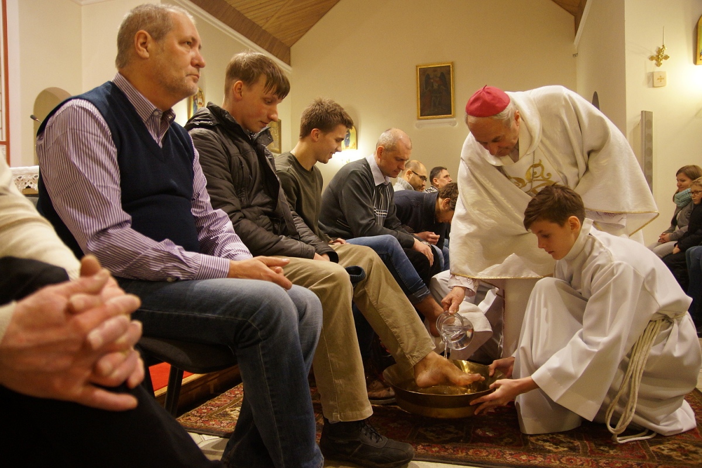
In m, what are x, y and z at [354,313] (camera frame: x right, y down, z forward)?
(0.02, 0.40, 2.74)

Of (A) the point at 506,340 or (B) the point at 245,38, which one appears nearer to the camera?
(A) the point at 506,340

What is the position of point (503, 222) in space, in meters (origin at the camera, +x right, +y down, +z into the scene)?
(0.80, -0.06, 2.84)

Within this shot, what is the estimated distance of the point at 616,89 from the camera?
5848mm

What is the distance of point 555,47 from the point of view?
9.36 metres

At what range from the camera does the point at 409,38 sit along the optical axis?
10.1m

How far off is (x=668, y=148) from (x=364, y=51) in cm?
630

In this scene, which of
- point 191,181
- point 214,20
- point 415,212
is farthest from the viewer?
point 214,20

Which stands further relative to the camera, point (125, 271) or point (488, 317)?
point (488, 317)

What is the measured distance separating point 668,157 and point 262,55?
15.1 feet

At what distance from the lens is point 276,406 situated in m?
1.36

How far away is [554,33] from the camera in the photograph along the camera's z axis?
937 centimetres

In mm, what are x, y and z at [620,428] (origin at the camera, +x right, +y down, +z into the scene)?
(1020, 735, 2057)

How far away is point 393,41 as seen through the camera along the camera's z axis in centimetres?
1015

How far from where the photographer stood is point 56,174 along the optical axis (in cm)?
130

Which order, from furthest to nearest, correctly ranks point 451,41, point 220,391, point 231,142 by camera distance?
point 451,41 → point 220,391 → point 231,142

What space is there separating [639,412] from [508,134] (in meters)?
1.33

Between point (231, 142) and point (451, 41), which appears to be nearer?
point (231, 142)

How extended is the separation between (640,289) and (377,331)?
1.04 m

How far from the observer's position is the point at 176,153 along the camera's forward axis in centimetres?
162

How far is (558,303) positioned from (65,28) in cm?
672

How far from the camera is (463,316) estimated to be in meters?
2.74

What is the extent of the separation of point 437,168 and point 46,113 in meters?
5.32
